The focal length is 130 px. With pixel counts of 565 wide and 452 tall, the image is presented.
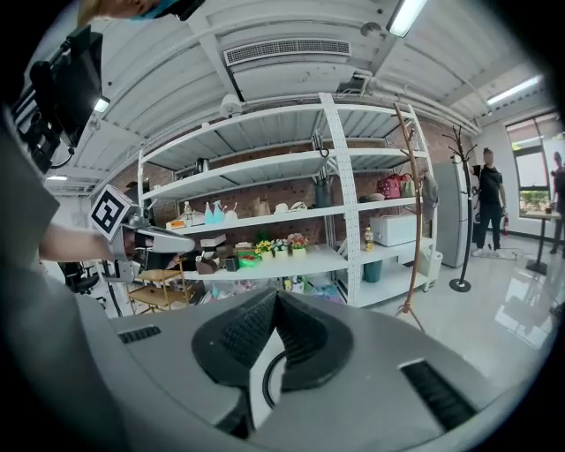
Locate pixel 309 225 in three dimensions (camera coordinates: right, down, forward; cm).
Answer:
(35.9, -1.0, 159.1)

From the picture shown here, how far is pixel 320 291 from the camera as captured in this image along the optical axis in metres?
1.133

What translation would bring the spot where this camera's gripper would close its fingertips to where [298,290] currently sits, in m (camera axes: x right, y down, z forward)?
(0.184, 0.536, 1.054)

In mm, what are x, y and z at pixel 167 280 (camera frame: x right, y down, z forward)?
(-1327, 637, 1238)

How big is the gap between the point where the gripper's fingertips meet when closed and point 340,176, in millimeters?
975

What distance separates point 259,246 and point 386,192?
1.289m

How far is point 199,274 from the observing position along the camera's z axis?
1.035 metres

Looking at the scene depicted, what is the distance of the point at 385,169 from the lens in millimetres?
1385

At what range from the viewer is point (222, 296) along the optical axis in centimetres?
126.7

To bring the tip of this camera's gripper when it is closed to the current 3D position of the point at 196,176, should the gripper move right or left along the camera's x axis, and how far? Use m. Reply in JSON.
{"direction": "left", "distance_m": 0.671}

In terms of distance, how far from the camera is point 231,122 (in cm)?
86.8

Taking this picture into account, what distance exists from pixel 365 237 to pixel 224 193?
5.343ft

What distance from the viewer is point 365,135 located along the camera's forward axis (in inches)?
50.77

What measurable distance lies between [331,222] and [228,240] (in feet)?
4.296

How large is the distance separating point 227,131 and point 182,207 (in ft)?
4.094

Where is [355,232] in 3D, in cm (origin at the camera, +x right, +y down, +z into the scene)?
(56.0, 4.6, 91.2)

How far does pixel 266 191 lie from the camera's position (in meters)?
1.568

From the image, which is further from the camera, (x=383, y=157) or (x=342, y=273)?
(x=342, y=273)

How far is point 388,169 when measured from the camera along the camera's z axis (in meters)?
1.385

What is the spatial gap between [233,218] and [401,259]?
216.6 centimetres

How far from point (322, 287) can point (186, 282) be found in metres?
1.491

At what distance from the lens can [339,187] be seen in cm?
150.3

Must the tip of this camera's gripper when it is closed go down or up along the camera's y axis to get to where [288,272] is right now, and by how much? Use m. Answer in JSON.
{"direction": "down", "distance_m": 0.297}

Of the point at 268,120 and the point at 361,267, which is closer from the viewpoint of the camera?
the point at 268,120

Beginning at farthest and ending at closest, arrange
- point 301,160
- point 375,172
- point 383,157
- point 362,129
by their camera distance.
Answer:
point 375,172 > point 362,129 > point 383,157 > point 301,160

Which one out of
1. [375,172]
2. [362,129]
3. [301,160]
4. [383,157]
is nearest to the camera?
[301,160]
